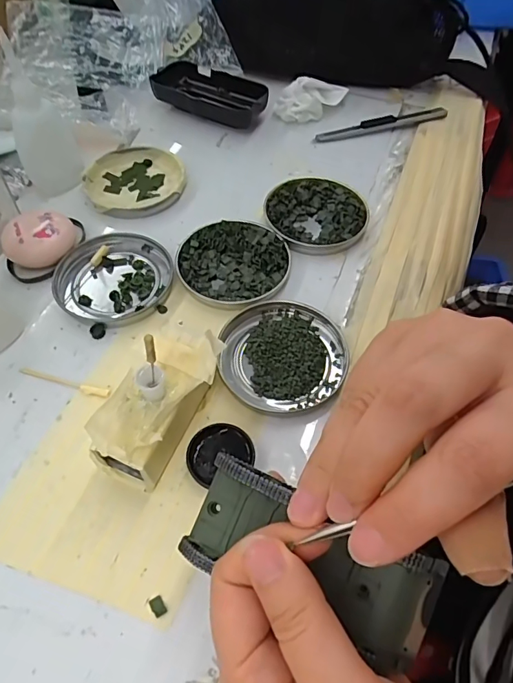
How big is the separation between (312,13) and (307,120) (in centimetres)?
11.7

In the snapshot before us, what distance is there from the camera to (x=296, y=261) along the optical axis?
334 millimetres

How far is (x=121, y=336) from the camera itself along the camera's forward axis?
29.6 cm

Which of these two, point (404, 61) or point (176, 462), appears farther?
point (404, 61)

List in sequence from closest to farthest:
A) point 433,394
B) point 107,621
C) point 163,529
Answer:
1. point 433,394
2. point 107,621
3. point 163,529

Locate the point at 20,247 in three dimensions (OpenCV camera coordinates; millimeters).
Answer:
(-161, -64, 313)

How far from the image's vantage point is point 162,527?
233 millimetres

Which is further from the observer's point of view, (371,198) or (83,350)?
(371,198)

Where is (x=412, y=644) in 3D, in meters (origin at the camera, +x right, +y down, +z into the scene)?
(0.057, 0.112, 0.169)

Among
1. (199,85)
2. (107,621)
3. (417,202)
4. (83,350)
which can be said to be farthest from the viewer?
(199,85)

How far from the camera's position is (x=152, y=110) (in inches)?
17.30

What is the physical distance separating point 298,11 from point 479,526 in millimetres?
506

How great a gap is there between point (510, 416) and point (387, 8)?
0.459m

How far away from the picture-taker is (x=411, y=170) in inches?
15.35

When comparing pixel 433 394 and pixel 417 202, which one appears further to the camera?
pixel 417 202

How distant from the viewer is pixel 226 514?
193 mm

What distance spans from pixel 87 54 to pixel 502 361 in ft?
1.557

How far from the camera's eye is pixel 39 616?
0.689 ft

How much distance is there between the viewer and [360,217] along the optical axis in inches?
13.75

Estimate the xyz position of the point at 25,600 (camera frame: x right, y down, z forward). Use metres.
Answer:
(-0.108, 0.120, 0.214)

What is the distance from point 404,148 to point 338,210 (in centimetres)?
11.7

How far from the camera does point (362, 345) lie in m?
0.290

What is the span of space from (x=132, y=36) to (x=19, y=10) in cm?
10.9
